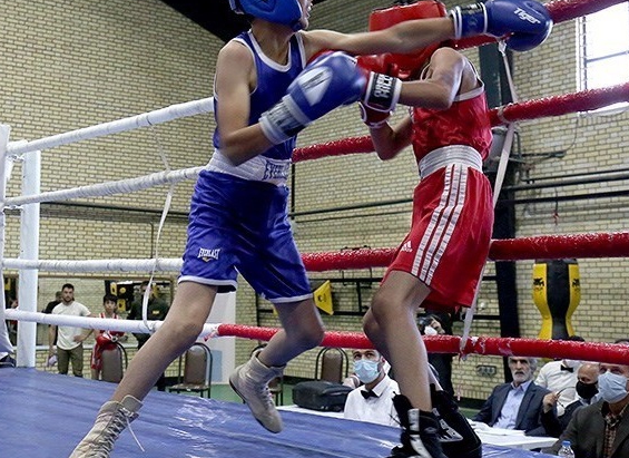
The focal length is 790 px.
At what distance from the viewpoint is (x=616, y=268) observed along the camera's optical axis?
8493mm

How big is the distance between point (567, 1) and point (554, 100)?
0.28 m

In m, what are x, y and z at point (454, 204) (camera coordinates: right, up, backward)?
(0.35, 0.06, -1.98)

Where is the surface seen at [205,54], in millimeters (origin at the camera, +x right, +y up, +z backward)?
(-1740, 2787, -12573)

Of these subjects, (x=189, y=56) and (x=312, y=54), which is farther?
(x=189, y=56)

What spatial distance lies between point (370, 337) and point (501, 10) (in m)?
0.92

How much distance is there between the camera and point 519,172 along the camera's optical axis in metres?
9.43

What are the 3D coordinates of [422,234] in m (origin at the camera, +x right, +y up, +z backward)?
(0.27, -0.01, -1.94)

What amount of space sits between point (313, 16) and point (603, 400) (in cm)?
949

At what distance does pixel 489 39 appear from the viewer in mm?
2470

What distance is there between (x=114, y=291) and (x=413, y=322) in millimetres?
9612

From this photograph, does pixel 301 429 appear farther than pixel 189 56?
No

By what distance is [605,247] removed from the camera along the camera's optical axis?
6.77ft

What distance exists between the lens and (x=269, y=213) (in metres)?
1.99

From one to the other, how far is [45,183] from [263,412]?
369 inches

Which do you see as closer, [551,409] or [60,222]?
[551,409]

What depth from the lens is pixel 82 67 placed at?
11.3 m

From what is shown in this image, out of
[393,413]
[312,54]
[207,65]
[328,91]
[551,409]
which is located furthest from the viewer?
[207,65]

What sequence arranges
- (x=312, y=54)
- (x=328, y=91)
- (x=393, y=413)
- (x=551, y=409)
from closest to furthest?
(x=328, y=91) < (x=312, y=54) < (x=393, y=413) < (x=551, y=409)

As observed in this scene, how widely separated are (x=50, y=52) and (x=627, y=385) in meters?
9.35

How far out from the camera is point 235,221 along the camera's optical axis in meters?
1.97

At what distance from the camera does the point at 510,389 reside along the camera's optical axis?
5.61m

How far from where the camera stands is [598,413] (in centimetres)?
395
